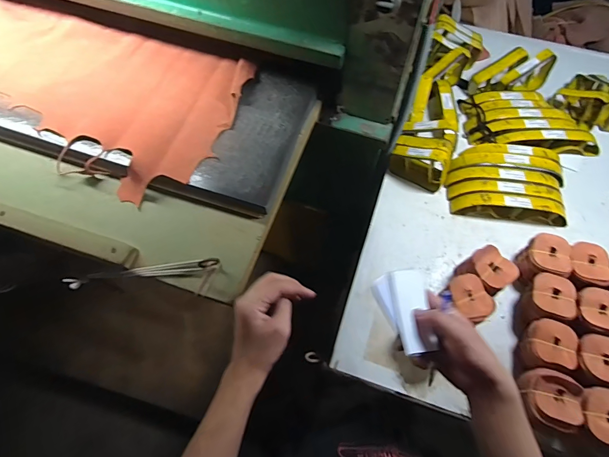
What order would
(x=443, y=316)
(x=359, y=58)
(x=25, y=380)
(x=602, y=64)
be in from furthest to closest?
1. (x=25, y=380)
2. (x=602, y=64)
3. (x=359, y=58)
4. (x=443, y=316)

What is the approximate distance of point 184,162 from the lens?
0.593m

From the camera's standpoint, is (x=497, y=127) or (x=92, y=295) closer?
(x=497, y=127)

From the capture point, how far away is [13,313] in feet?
4.123

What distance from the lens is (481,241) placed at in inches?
28.32

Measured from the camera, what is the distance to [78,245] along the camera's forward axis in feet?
1.799

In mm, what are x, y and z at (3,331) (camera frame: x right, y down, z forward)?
(-989, 334, 1255)

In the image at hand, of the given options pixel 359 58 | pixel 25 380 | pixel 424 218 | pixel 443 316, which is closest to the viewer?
pixel 443 316

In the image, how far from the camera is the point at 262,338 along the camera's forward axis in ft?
1.448

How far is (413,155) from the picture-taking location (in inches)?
28.65

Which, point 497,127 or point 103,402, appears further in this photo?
point 103,402

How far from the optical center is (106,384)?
1318 mm

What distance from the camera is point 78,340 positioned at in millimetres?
1318

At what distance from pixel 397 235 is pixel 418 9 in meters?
0.406

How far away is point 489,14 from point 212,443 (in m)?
1.417

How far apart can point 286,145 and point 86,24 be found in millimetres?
529

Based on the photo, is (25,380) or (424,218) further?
(25,380)

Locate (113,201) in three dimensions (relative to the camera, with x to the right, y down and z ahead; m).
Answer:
(-0.312, -0.045, 0.600)

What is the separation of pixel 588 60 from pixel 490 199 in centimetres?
62.6

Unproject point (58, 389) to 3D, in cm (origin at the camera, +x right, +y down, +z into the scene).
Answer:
(-82.7, 53.7, 128.8)

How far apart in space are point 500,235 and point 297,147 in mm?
449

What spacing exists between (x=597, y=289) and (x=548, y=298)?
3.44 inches

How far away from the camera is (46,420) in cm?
125.9
